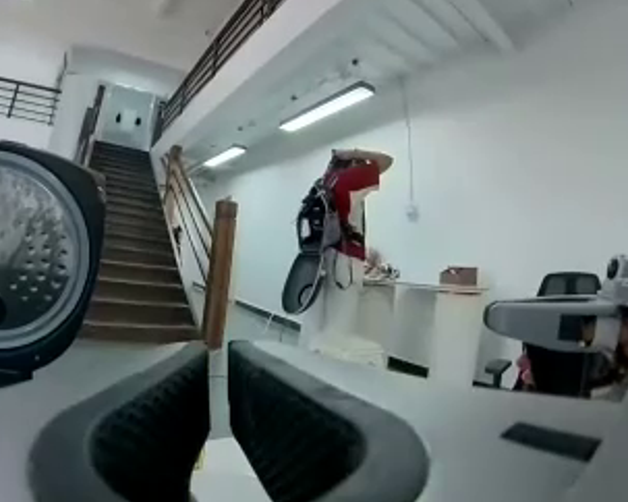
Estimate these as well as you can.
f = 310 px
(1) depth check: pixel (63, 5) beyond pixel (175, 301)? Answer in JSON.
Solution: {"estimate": true}
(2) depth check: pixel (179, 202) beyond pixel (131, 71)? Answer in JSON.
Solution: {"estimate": false}
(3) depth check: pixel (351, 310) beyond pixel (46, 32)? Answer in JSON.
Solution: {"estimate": false}
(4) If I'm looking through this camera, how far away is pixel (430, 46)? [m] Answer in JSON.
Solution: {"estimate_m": 2.29}
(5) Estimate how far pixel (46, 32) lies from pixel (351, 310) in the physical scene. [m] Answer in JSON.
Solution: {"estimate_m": 6.70}
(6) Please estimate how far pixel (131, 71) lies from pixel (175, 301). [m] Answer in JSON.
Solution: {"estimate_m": 5.07}
